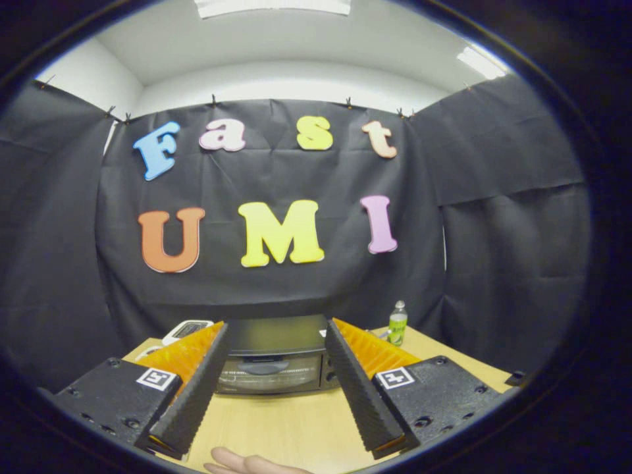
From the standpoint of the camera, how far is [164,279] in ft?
2.165

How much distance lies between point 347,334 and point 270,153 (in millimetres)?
937

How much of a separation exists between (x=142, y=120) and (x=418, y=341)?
5.904 ft

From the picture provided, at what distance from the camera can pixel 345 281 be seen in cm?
86.3

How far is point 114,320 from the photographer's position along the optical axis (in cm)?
52.8

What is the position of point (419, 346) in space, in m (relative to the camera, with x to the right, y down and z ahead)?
(0.399, 0.441, 0.596)

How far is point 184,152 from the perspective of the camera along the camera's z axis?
76.0 cm

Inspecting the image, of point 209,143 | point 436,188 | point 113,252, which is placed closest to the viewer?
point 113,252

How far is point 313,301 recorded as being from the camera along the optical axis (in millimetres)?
819

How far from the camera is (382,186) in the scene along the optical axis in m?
0.985

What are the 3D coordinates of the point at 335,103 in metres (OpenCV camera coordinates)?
(0.161, -0.918, 1.033)

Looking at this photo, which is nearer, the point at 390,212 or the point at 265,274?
the point at 265,274

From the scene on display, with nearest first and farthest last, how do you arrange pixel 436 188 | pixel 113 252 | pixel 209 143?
pixel 113 252
pixel 209 143
pixel 436 188

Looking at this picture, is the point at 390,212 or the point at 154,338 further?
the point at 390,212

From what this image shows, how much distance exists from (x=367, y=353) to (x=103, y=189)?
114.2 centimetres

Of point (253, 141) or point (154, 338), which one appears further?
point (253, 141)

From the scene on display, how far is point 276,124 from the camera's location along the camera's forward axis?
0.904m

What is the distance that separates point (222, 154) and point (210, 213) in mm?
325

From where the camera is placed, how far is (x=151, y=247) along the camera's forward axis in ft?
2.168

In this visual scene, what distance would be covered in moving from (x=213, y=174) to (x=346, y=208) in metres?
0.606

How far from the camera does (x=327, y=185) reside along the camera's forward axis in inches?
36.87

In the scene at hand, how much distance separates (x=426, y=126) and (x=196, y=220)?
145.9 cm

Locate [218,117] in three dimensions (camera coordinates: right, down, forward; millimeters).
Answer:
(-462, -714, 834)
